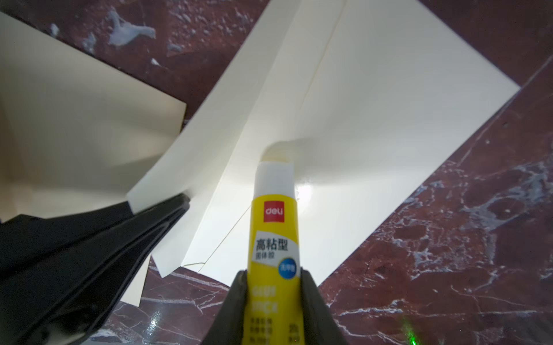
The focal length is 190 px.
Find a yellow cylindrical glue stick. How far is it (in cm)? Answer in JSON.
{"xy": [273, 314], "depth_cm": 7.1}
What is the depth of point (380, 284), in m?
0.167
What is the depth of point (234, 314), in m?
0.066
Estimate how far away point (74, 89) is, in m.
0.112
